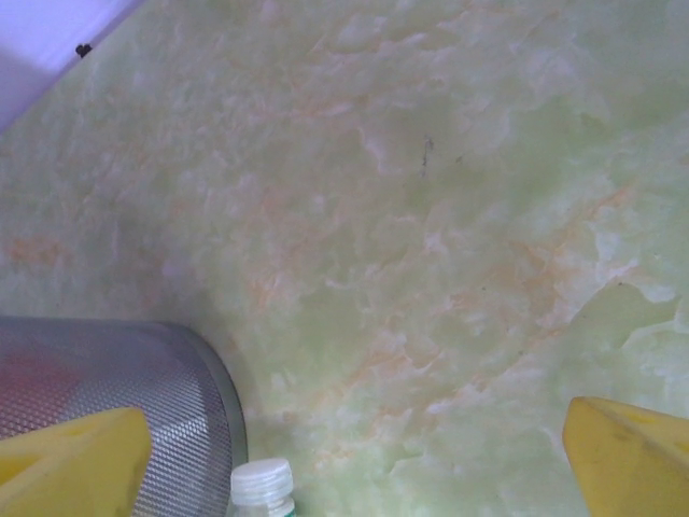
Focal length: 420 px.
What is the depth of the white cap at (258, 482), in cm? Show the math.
Actual span ≈ 4.0 cm
Endpoints: (231, 487), (292, 477)
Span in the image = √((292 − 231)² + (487 − 477)²) = 62 px
Depth = focal length × actual span ÷ span in the image = 420 × 4.0 ÷ 62 = 27.1 cm
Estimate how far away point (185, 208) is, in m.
0.393
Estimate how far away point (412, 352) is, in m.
0.267
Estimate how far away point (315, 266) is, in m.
0.312
